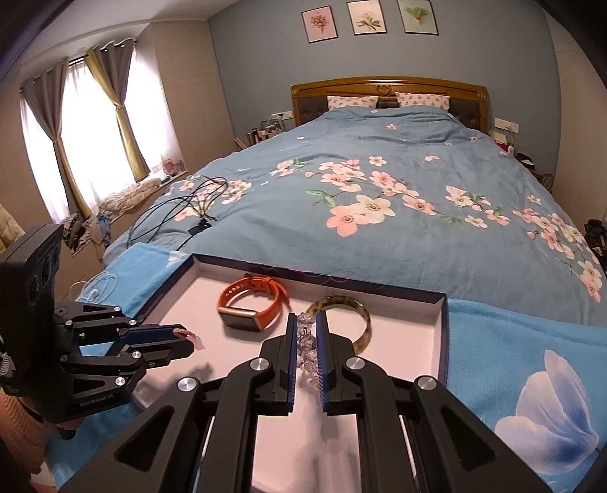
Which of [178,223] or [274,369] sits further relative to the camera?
[178,223]

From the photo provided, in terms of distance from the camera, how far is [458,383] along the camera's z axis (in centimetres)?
13.5

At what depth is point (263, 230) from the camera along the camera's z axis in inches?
18.26

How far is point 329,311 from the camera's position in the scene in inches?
8.58

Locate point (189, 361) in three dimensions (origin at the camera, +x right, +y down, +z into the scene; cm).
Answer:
(-11.3, 9.7, 19.5)

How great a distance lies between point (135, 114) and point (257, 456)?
278.7cm

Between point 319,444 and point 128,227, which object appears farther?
point 128,227

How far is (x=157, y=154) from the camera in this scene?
2025mm

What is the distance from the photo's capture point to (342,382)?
76 millimetres

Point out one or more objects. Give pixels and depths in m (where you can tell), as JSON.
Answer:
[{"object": "clear bead bracelet", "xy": [306, 343]}, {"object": "bangle", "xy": [343, 322]}, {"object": "watch", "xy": [253, 303], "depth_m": 0.242}]

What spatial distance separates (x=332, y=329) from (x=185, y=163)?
2.502 metres

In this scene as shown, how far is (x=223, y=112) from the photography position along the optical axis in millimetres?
2254

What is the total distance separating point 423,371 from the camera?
0.506ft

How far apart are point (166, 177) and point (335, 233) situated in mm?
2348

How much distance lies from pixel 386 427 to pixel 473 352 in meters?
0.159

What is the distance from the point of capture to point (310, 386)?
164 mm

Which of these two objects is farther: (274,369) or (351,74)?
(351,74)

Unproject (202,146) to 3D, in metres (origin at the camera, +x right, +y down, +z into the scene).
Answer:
(-1.135, -1.292, 2.175)
